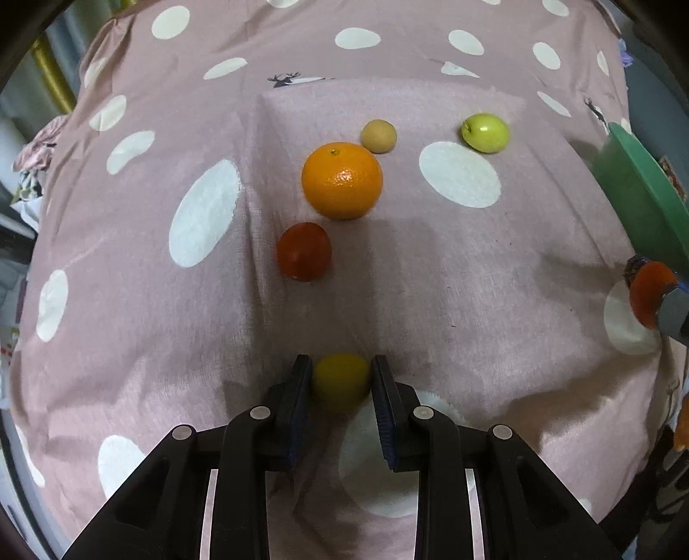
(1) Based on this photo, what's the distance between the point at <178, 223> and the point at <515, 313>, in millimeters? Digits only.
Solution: 221
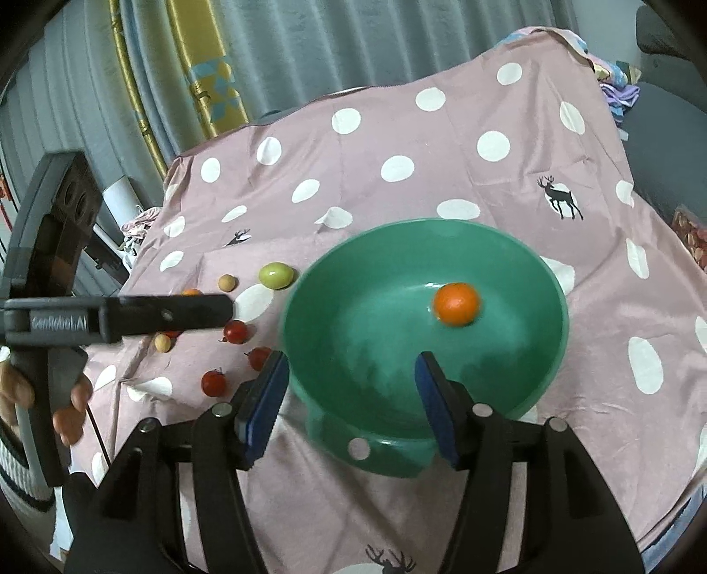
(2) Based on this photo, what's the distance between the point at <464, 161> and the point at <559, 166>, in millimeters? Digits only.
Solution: 189
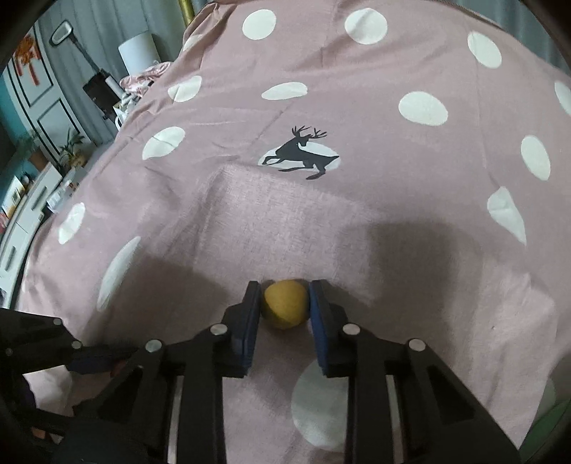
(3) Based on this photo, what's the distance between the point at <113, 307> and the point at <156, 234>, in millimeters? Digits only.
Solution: 60
